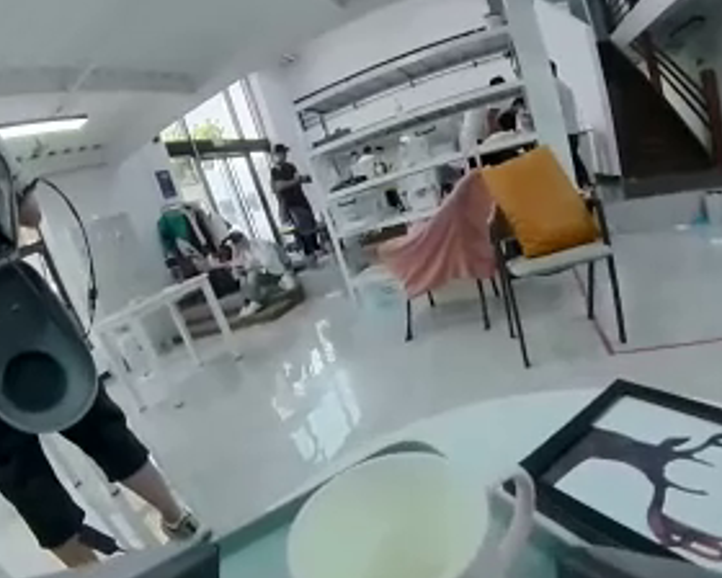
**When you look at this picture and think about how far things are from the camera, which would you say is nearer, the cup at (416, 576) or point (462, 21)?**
cup at (416, 576)

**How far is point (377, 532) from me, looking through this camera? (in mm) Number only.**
126

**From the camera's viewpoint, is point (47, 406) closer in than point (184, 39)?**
yes

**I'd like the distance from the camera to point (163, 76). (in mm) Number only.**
3626

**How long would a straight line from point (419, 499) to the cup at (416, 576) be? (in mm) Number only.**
36

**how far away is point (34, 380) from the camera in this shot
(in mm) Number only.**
777

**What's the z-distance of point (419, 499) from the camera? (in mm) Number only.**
138

